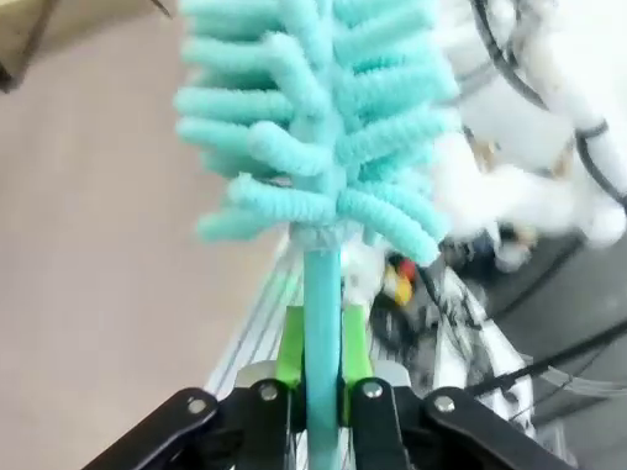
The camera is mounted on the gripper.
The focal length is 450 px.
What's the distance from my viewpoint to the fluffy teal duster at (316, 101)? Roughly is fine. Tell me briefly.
Somewhere near 9 cm.
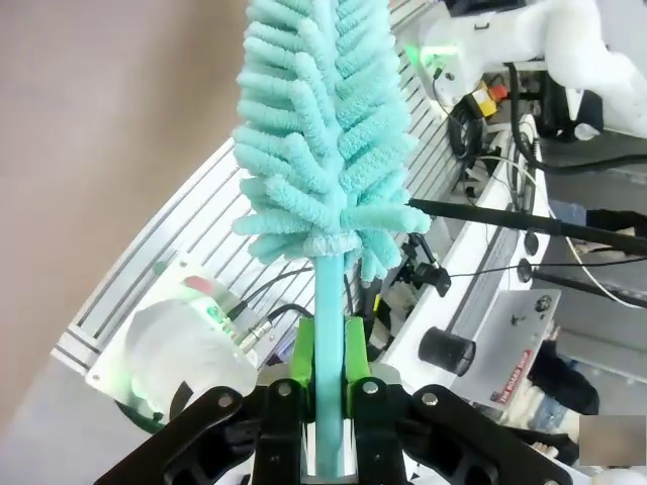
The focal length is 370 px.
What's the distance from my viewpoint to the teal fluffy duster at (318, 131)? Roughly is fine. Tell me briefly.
Somewhere near 11 cm.
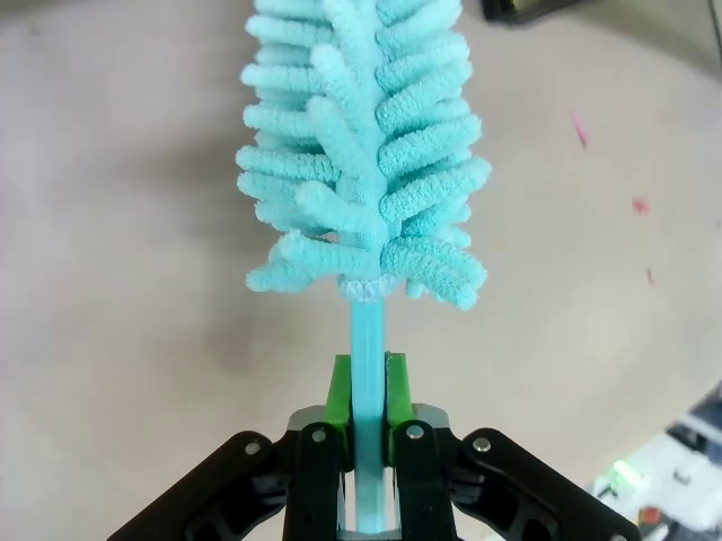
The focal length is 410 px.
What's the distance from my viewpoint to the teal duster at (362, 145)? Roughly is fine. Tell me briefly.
Somewhere near 10 cm.
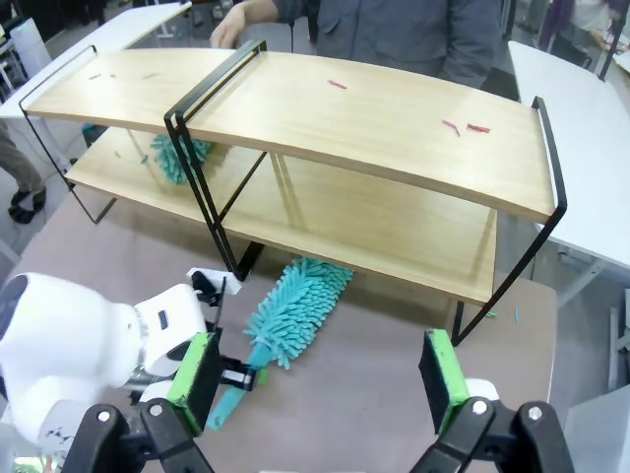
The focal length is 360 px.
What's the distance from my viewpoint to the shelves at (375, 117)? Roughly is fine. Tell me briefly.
Somewhere near 36 cm.
